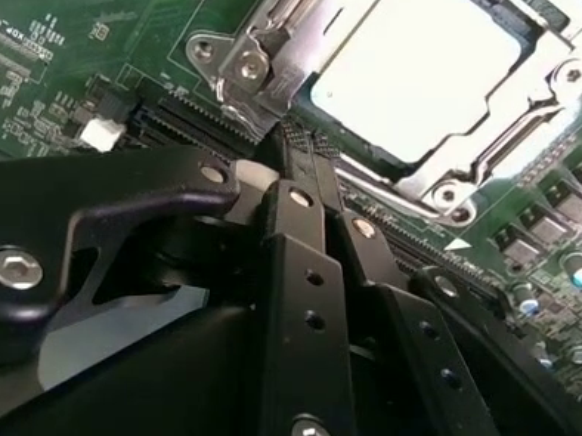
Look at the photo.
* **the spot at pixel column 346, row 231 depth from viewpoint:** 12.1 centimetres
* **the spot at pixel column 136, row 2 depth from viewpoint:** 14.6 centimetres
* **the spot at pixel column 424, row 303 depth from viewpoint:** 10.3 centimetres
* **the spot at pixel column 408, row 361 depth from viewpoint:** 8.7 centimetres
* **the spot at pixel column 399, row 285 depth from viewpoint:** 11.3 centimetres
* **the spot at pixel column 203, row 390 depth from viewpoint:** 7.2 centimetres
